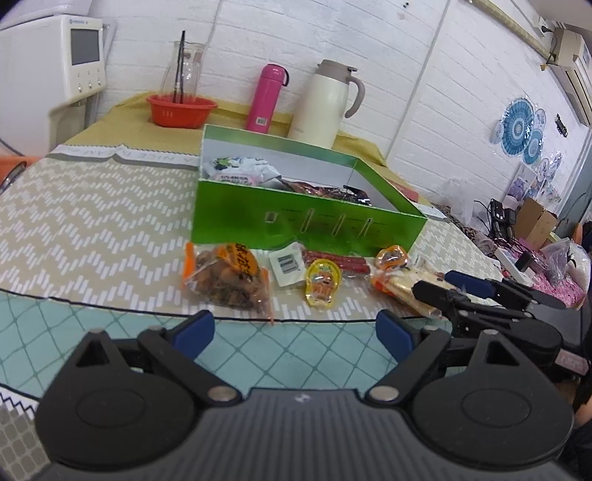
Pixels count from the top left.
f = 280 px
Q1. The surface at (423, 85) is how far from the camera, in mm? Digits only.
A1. 772

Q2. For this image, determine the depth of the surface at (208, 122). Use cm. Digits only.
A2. 64.4

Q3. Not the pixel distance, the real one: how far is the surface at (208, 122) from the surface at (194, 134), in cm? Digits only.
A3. 15.3

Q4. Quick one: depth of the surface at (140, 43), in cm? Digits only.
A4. 49.2

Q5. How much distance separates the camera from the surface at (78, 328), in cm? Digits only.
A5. 13.8

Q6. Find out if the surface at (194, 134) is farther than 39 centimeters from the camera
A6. yes

